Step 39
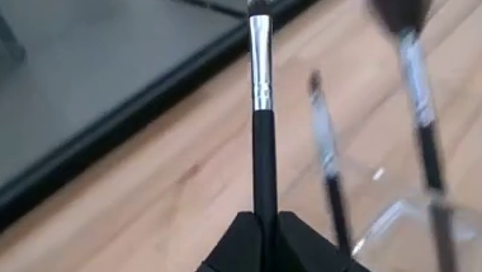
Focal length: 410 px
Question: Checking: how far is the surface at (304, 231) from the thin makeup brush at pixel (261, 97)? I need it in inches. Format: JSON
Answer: {"value_in": 1.5}

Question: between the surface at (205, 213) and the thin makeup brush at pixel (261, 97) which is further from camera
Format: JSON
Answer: {"value": "surface at (205, 213)"}

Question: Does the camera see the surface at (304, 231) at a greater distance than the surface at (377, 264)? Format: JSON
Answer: {"value": false}

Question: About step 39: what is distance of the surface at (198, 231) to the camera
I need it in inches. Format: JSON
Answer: {"value_in": 9.3}

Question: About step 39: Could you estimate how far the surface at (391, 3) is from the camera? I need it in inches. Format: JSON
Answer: {"value_in": 6.3}

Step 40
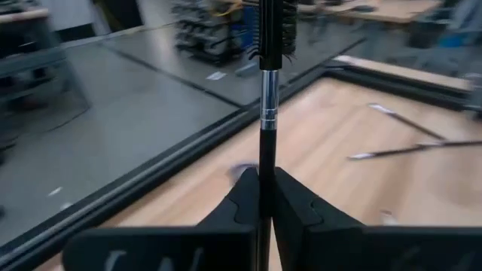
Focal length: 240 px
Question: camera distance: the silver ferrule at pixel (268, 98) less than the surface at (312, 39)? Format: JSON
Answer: {"value": true}

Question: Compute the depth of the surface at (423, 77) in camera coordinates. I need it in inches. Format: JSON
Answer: {"value_in": 23.4}

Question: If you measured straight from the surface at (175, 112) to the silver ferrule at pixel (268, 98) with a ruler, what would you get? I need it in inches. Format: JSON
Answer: {"value_in": 86.8}

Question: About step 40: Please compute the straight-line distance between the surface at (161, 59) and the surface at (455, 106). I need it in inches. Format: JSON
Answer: {"value_in": 130.9}

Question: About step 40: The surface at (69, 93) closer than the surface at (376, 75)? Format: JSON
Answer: {"value": false}

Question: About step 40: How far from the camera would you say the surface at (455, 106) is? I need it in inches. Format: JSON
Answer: {"value_in": 19.3}

